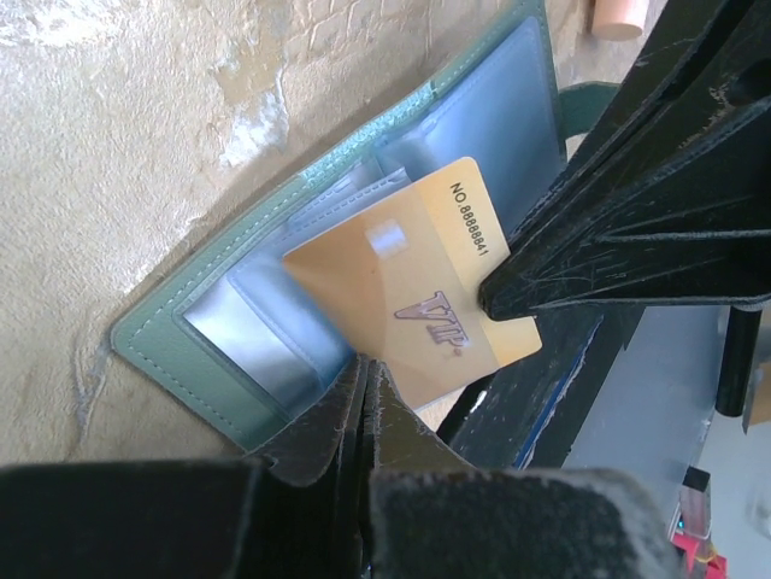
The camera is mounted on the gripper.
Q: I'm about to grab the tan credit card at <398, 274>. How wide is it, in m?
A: 0.054 metres
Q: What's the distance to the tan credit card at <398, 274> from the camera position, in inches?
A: 5.4 inches
